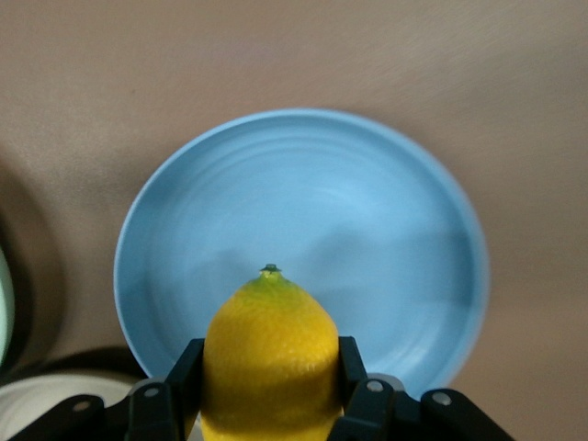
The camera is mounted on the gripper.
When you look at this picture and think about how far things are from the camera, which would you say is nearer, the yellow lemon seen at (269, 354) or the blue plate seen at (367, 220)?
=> The yellow lemon
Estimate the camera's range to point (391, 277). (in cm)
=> Around 19.9 cm
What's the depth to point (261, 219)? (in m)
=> Around 0.193 m
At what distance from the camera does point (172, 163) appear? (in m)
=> Around 0.171 m
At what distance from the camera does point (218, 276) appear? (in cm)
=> Around 19.9 cm
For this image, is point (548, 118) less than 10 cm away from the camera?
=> No
